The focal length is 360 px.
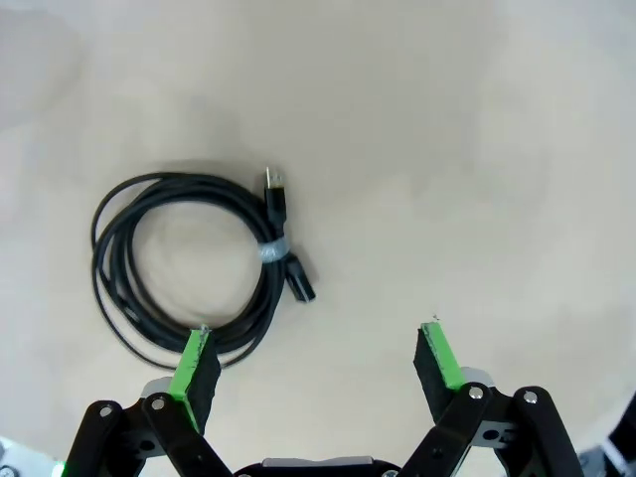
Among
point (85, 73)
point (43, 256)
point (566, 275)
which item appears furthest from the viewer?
point (566, 275)

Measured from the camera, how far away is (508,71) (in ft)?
0.70

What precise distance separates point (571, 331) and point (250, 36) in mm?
378

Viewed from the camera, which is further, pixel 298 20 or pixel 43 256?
pixel 43 256

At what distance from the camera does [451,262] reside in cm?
25.4

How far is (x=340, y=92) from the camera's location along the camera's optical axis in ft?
0.70

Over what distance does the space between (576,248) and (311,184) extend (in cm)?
23.9

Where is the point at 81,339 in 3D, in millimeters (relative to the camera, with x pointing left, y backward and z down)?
(199, -253, 80)

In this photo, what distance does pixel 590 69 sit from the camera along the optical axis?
212 millimetres

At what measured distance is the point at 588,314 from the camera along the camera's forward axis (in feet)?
0.93

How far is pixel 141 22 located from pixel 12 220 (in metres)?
0.19

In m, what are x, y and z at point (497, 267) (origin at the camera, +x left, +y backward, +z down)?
(-0.142, -0.258, 0.018)

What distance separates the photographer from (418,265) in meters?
0.25

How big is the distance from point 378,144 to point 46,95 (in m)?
0.24

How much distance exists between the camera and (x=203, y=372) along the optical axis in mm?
118

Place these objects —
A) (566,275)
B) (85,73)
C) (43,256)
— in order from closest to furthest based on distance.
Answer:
(85,73) < (43,256) < (566,275)

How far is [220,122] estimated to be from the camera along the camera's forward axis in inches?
8.41

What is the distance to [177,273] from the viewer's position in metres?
0.24

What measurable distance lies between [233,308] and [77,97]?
0.628 feet

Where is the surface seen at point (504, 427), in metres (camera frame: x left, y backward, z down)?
(-0.056, -0.087, 0.054)

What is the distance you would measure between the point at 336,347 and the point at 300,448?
0.12 meters

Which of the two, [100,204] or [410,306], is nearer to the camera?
[100,204]

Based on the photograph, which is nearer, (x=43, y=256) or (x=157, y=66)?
(x=157, y=66)
